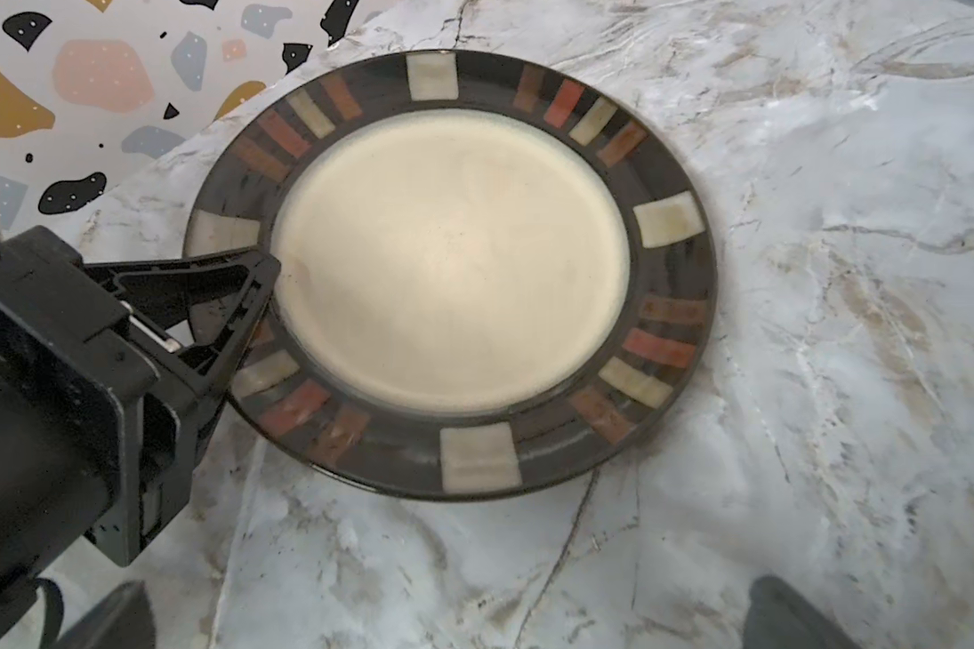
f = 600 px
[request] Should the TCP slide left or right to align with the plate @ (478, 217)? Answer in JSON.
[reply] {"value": "right"}
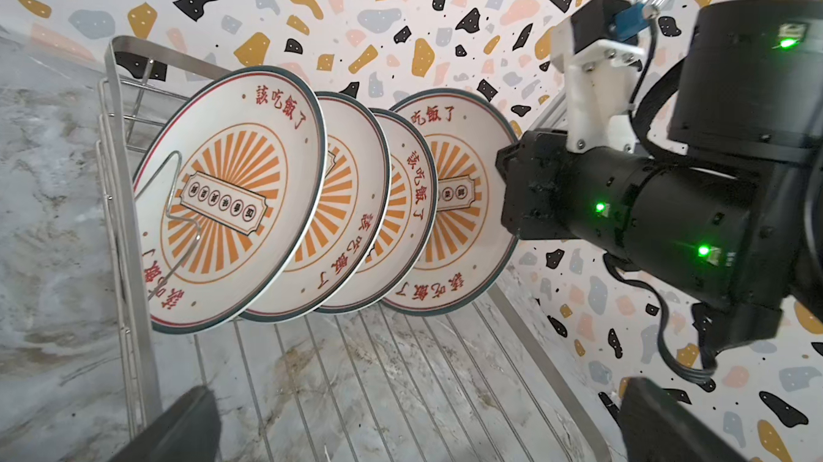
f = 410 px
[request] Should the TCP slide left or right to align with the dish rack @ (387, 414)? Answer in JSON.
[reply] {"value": "left"}
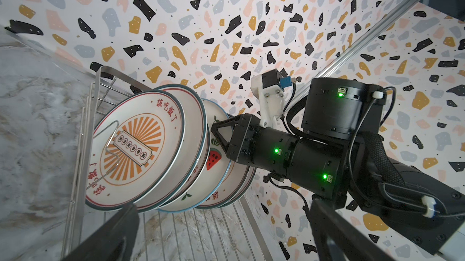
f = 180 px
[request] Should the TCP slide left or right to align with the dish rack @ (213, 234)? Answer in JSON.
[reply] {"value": "left"}
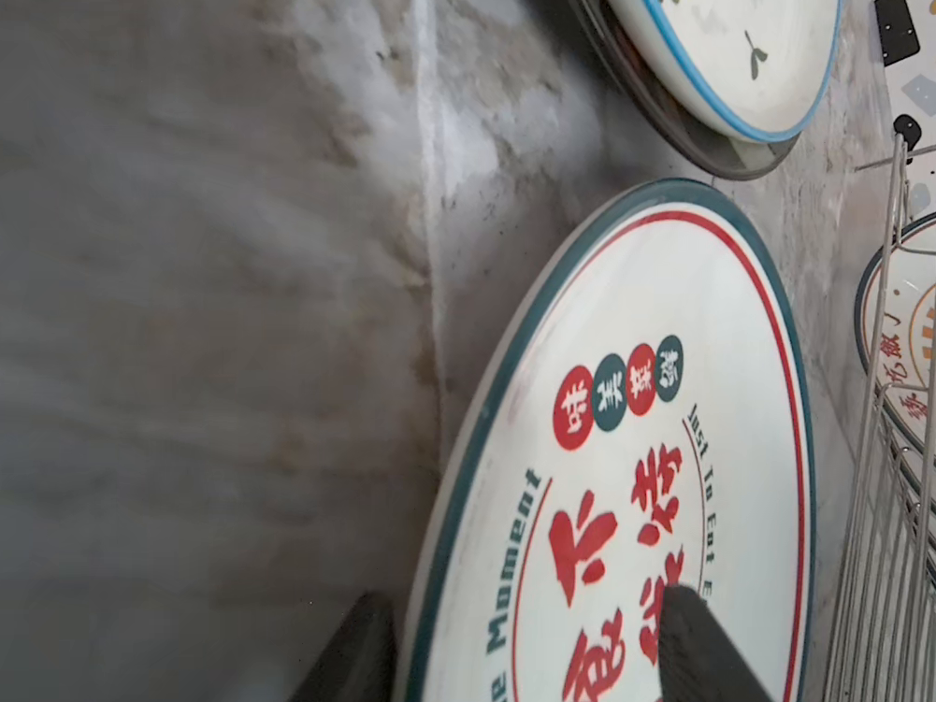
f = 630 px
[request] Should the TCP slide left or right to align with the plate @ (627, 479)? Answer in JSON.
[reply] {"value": "right"}
